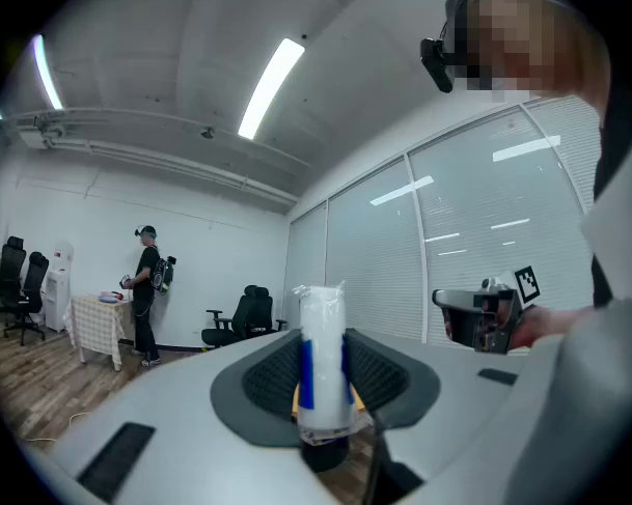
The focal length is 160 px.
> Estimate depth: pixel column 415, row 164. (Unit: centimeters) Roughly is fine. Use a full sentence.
From the viewpoint of this photo, pixel column 415, row 164 is 112cm away.
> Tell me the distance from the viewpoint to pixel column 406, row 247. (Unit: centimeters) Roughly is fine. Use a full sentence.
The estimated depth of pixel column 406, row 247 from the camera is 109cm.
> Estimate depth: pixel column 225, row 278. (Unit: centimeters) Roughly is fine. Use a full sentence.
The camera is separated from pixel column 225, row 278 by 232cm.
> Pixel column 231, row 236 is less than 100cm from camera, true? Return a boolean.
False
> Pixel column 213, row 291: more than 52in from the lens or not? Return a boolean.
True
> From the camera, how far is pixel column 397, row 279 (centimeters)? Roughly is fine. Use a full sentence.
Measured from the camera, pixel column 397, row 279 is 110cm away.
